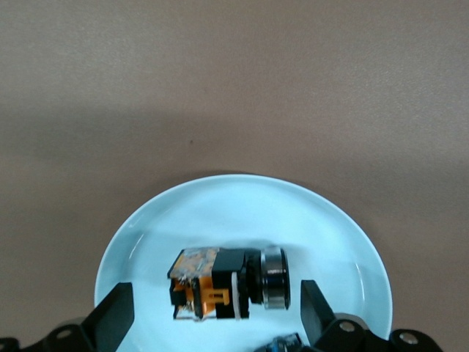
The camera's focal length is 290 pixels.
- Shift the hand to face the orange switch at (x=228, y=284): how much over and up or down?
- 0.6 centimeters to the right and 0.7 centimeters up
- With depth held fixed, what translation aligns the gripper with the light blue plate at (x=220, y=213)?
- 0.0 centimeters to the right and 3.9 centimeters up
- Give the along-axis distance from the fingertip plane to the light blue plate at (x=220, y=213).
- 2.1 centimeters
